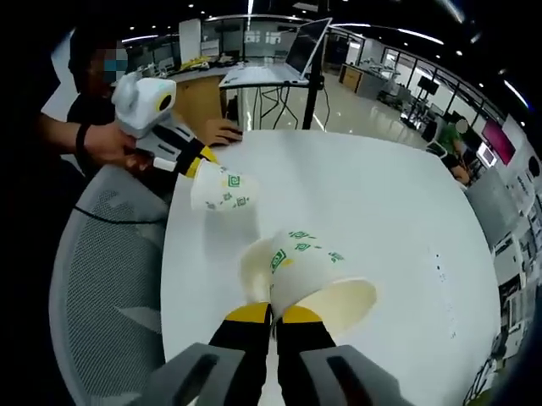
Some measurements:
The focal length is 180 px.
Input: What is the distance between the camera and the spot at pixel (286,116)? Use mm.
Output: 2104 millimeters.
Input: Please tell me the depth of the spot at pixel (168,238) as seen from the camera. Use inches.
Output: 11.2 inches.
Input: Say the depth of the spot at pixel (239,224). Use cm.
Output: 31.4 centimeters.
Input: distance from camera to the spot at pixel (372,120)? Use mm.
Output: 2358 millimeters.
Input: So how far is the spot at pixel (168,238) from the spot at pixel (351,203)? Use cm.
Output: 37.9 centimeters.
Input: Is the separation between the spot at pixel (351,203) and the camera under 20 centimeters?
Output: No.
